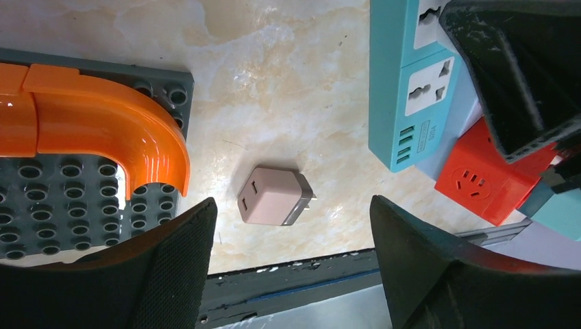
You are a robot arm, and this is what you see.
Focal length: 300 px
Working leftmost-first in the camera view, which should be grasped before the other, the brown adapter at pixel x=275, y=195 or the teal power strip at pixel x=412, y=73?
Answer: the brown adapter
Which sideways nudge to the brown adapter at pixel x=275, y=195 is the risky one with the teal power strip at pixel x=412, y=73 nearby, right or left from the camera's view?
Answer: right
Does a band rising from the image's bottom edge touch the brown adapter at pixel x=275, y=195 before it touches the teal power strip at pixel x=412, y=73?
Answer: yes
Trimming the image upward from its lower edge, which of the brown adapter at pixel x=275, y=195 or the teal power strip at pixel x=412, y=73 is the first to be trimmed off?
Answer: the brown adapter
